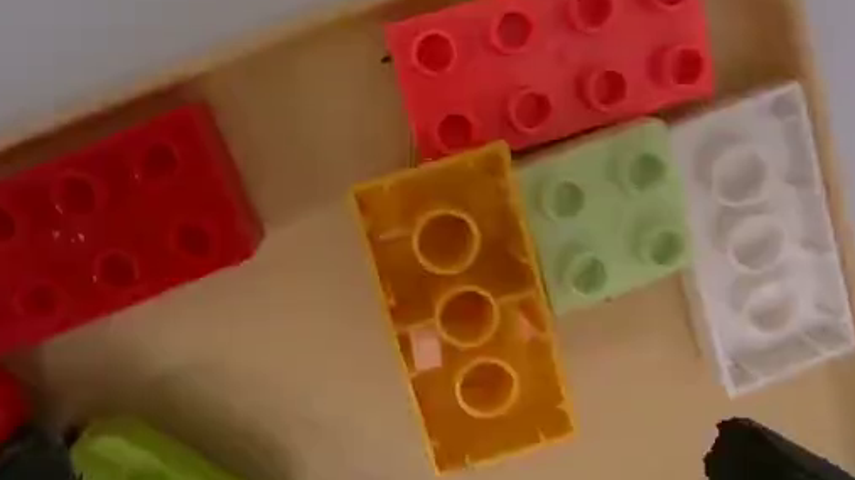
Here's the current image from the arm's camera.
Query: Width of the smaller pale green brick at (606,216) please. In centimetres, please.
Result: 3.2cm
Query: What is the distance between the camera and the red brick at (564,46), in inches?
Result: 5.3in
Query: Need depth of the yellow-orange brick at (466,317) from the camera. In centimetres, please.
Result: 13.3cm
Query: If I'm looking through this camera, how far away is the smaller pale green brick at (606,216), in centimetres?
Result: 13.4cm
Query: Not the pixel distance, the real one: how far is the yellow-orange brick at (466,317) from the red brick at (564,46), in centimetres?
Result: 5.9cm
